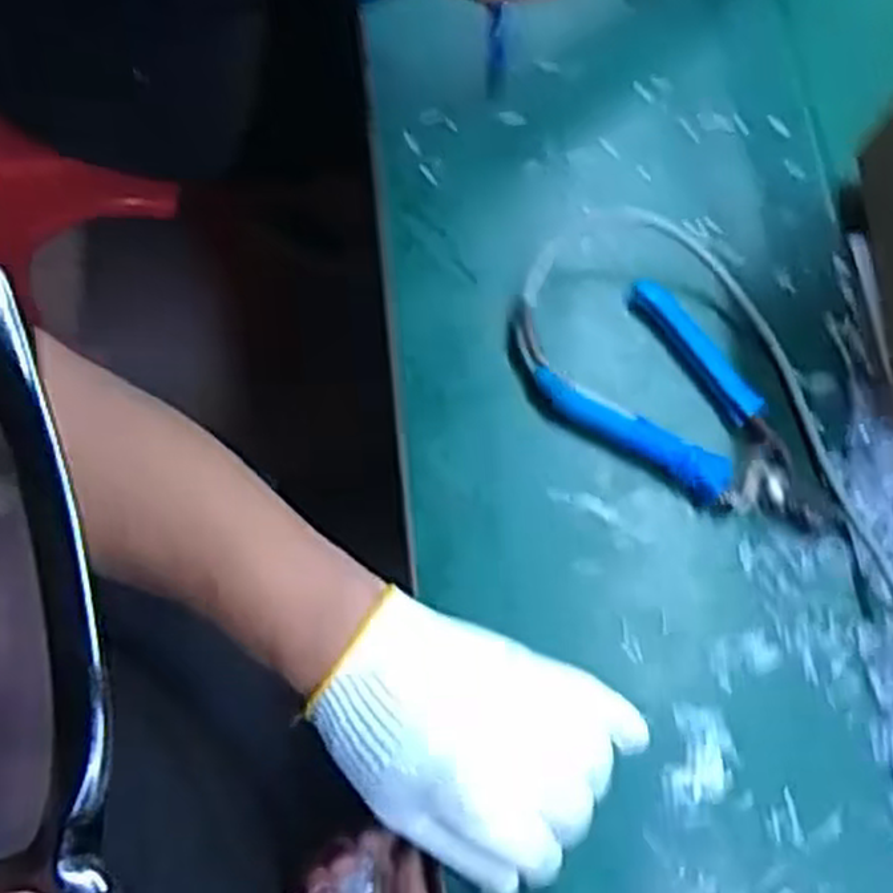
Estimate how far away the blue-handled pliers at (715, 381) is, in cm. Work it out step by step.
Opposite edges: (628, 293), (824, 525)
True size across the view ≈ 17.6 cm
Size in the image = √((824 - 628)² + (525 - 293)²) = 304 px
Focal length ≈ 1010 px
Distance = focal length × true size / size in the image = 1010 × 17.6 / 304 = 58.5 cm
